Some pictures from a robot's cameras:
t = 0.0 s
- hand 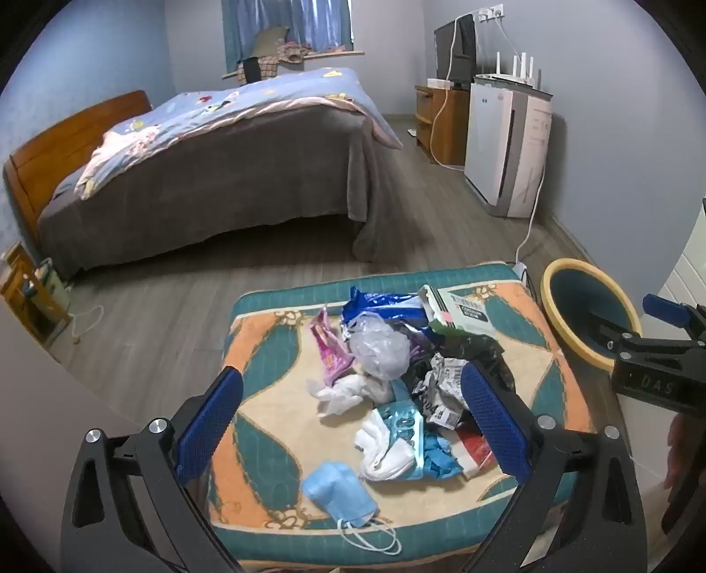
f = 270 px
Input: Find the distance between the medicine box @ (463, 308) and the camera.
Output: 35.5cm
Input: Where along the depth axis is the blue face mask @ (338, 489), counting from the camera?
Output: 22.6cm
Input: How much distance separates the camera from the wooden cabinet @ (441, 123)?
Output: 132.9cm
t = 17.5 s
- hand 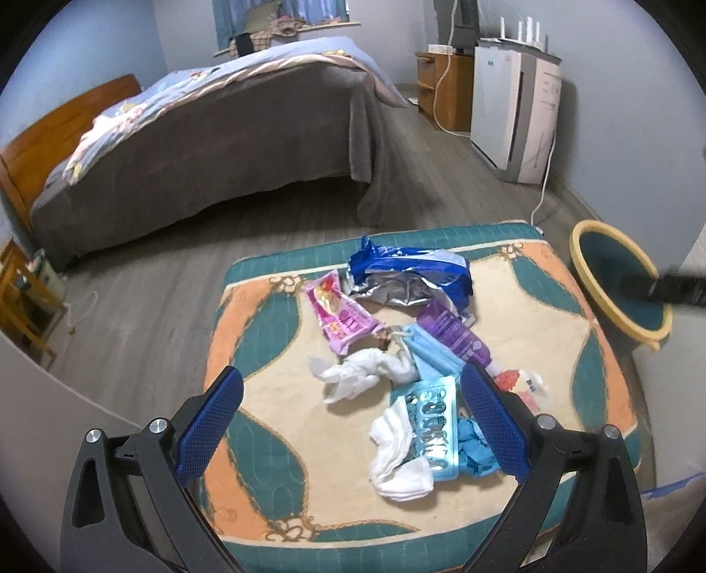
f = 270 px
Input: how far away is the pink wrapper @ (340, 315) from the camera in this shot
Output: 30.9cm
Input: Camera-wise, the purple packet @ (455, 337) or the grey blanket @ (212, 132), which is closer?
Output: the purple packet
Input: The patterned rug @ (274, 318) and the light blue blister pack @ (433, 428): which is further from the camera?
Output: the patterned rug
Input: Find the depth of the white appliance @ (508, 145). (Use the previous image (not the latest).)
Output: 83.0cm
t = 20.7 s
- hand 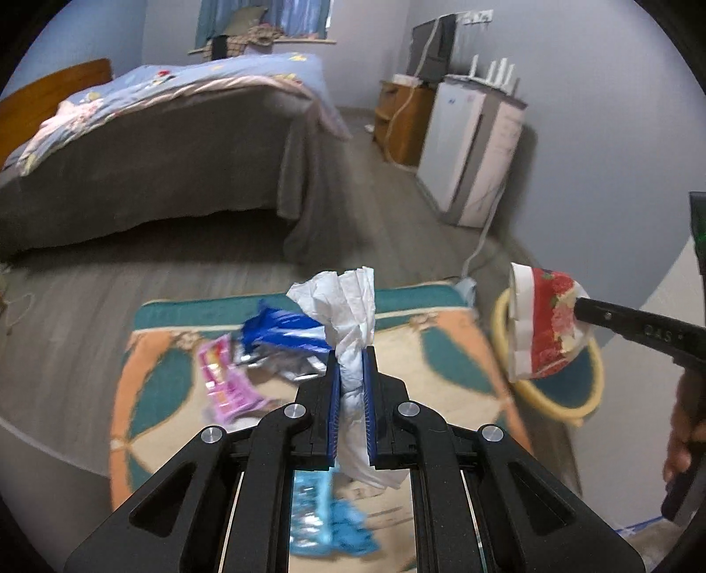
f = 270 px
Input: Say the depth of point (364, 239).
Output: 91.2cm
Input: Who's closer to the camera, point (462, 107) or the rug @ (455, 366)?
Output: the rug @ (455, 366)
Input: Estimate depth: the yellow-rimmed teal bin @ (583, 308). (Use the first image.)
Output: 46.3cm
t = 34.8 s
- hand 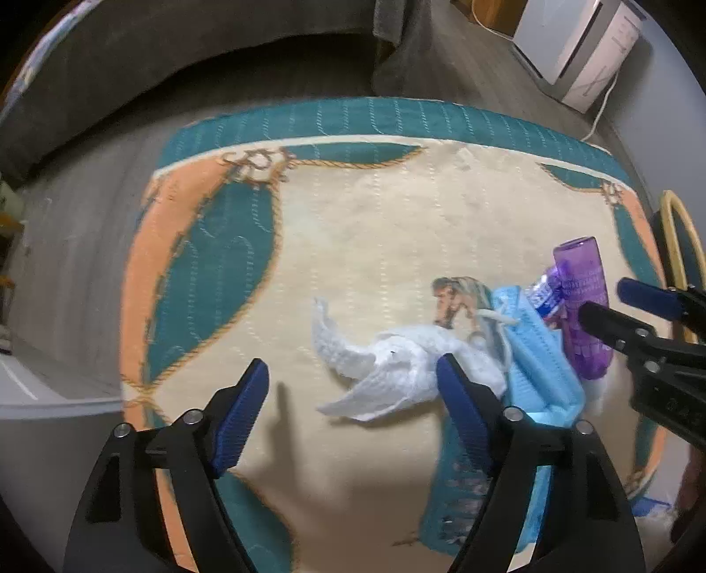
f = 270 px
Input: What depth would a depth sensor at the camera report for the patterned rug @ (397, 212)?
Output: 15.9cm
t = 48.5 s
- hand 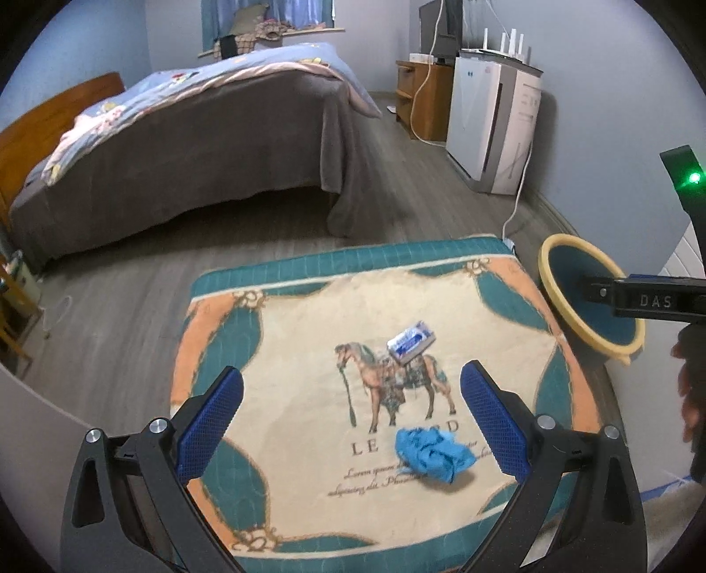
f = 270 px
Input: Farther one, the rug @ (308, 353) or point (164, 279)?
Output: point (164, 279)
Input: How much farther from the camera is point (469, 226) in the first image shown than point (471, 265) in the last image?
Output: 62.6cm
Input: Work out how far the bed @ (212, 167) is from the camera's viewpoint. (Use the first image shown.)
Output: 71.6cm
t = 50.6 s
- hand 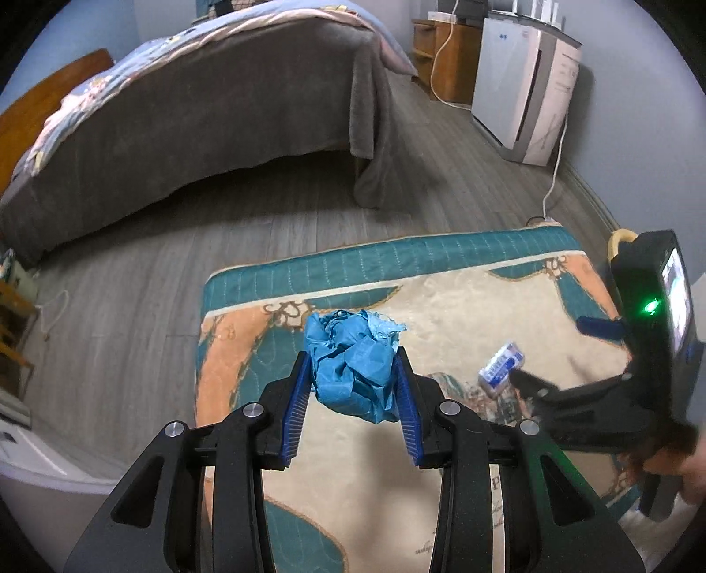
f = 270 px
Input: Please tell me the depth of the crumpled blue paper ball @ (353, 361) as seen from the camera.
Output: 10.6cm
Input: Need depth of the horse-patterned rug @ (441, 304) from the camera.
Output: 26.8cm
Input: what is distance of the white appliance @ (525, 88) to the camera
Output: 58.3cm
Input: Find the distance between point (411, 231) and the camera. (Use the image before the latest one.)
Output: 82.8cm
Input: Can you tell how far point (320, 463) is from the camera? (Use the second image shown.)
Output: 22.1cm
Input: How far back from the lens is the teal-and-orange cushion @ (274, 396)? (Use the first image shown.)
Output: 33.6cm
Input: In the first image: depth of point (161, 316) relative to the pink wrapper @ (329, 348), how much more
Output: 39.7cm
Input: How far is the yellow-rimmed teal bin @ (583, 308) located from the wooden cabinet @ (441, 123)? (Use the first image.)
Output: 134.8cm
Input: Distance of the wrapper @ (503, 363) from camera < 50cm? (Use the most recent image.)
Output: yes
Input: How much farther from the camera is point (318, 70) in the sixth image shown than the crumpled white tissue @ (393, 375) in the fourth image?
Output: 31.7cm
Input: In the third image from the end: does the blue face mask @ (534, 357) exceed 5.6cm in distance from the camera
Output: yes
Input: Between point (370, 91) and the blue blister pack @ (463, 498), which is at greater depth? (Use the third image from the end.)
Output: point (370, 91)
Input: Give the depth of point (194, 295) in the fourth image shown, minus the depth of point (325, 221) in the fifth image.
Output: -71.9cm
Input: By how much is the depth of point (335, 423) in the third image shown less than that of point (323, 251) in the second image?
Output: 30.5cm
